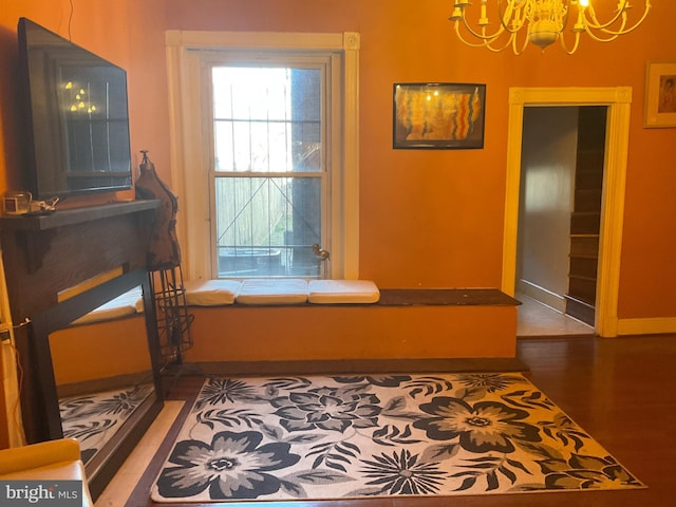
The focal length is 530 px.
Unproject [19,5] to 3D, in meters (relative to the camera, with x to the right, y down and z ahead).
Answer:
(-1.27, -0.99, 2.11)

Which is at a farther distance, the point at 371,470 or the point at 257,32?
the point at 257,32

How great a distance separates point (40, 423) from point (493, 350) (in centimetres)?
286

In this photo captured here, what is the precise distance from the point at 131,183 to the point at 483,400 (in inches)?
95.0

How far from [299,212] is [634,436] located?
2.64 meters

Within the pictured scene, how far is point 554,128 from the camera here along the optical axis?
5504 mm

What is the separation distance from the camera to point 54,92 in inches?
84.2

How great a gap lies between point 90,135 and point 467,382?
2618mm

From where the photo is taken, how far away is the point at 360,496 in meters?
2.23

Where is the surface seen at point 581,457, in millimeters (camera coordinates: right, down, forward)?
(1157, 971, 2520)

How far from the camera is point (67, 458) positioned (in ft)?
5.31

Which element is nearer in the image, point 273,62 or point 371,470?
point 371,470

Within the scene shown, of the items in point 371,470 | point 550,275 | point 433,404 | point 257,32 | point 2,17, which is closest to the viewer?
point 2,17

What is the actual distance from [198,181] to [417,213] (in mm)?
1699

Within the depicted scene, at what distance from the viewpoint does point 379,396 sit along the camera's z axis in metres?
3.23

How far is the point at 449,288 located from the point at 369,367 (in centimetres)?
99

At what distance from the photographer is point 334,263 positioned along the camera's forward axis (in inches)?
165

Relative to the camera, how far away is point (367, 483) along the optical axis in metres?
2.33

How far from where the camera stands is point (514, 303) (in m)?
3.75

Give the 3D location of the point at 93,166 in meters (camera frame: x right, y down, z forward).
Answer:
(-1.14, -0.41, 2.47)

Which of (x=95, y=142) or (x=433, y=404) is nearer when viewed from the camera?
(x=95, y=142)

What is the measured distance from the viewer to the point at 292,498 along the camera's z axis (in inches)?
87.6

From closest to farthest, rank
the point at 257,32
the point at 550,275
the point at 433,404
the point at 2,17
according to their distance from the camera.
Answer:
the point at 2,17, the point at 433,404, the point at 257,32, the point at 550,275
